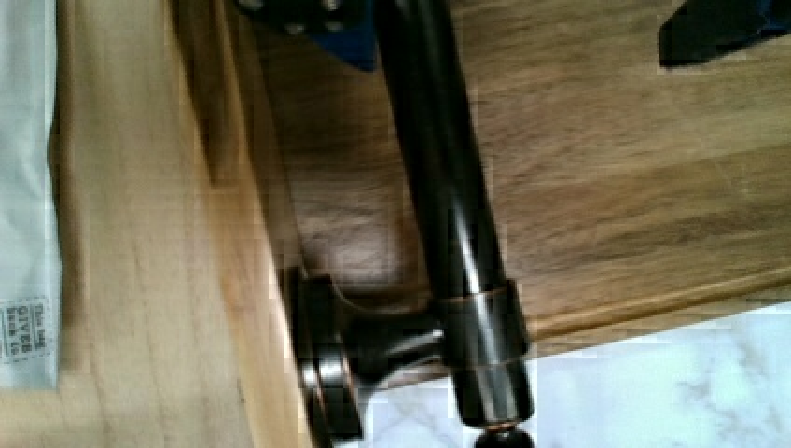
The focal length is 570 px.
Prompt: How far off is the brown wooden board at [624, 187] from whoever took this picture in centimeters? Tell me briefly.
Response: Close to 23.3 centimetres.

